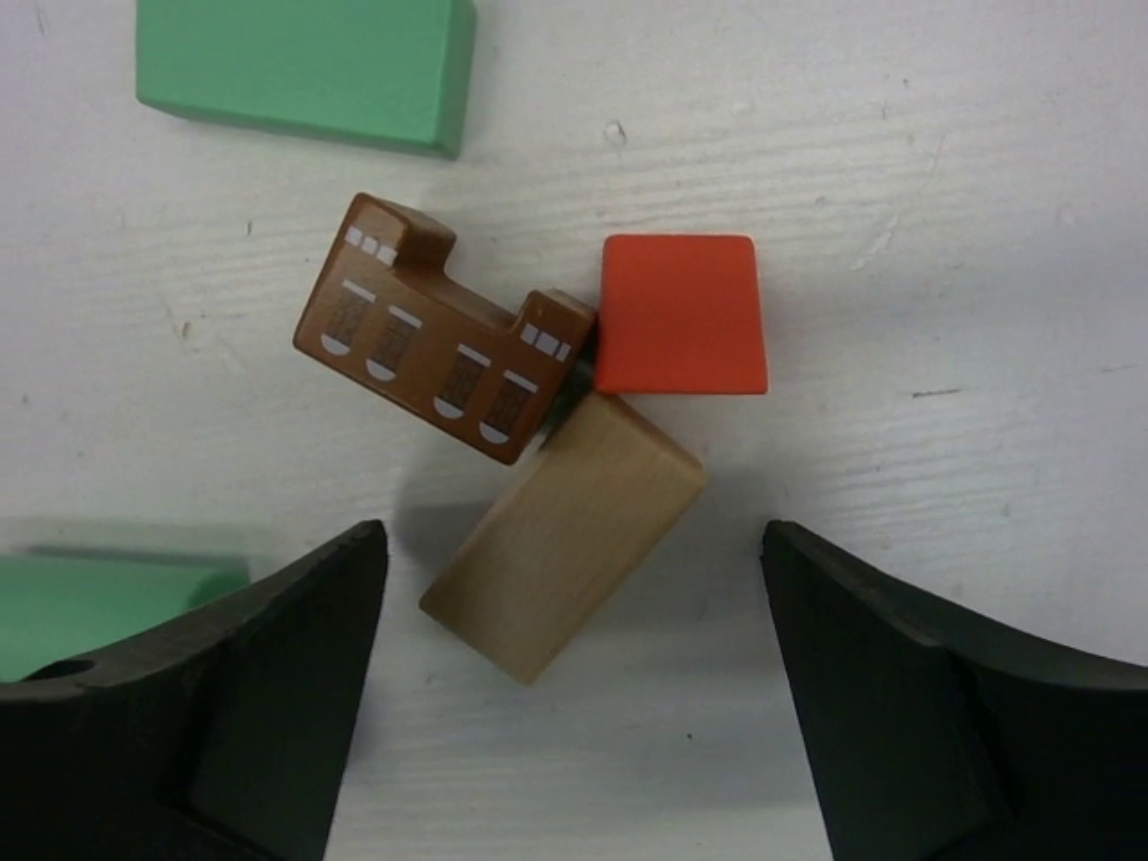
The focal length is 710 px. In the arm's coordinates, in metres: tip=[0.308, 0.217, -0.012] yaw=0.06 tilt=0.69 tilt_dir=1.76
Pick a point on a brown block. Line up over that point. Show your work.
Brown block: at (443, 332)
Where the gripper would land: (581, 526)
Gap right in the picture: about -0.021 m
Gap up in the picture: about 0.041 m
Picture right, in the arm's axes = (cos(yaw), sin(yaw)) = (cos(0.06), sin(0.06)) = (0.998, 0.060)
Picture up, in the arm's axes = (-sin(yaw), cos(yaw)) = (-0.060, 0.998)
Move = gap right * picture right + gap up * picture up = -0.021 * (0.998, 0.060) + 0.041 * (-0.060, 0.998) = (-0.023, 0.040) m
Target = tip + move = (0.308, 0.217) + (-0.023, 0.040) = (0.285, 0.257) m
Distance to move = sqrt((-0.023)^2 + 0.040^2) = 0.046 m
Already lined up (within 0.02 m)? 0.046 >= 0.02, so no
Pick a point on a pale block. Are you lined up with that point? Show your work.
Pale block: at (591, 503)
Where the gripper would land: (581, 526)
Gap right in the picture: about 0.002 m
Gap up in the picture: about 0.008 m
Picture right, in the arm's axes = (cos(yaw), sin(yaw)) = (cos(0.06), sin(0.06)) = (0.998, 0.060)
Picture up, in the arm's axes = (-sin(yaw), cos(yaw)) = (-0.060, 0.998)
Move = gap right * picture right + gap up * picture up = 0.002 * (0.998, 0.060) + 0.008 * (-0.060, 0.998) = (0.002, 0.008) m
Target = tip + move = (0.308, 0.217) + (0.002, 0.008) = (0.310, 0.225) m
Distance to move = sqrt(0.002^2 + 0.008^2) = 0.008 m
Lined up (within 0.02 m)? 0.008 < 0.02, so yes
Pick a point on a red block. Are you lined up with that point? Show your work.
Red block: at (682, 314)
Where the gripper would land: (581, 526)
Gap right in the picture: about 0.019 m
Gap up in the picture: about 0.044 m
Picture right, in the arm's axes = (cos(yaw), sin(yaw)) = (cos(0.06), sin(0.06)) = (0.998, 0.060)
Picture up, in the arm's axes = (-sin(yaw), cos(yaw)) = (-0.060, 0.998)
Move = gap right * picture right + gap up * picture up = 0.019 * (0.998, 0.060) + 0.044 * (-0.060, 0.998) = (0.016, 0.045) m
Target = tip + move = (0.308, 0.217) + (0.016, 0.045) = (0.324, 0.262) m
Distance to move = sqrt(0.016^2 + 0.045^2) = 0.048 m
Lined up (within 0.02 m)? 0.048 >= 0.02, so no
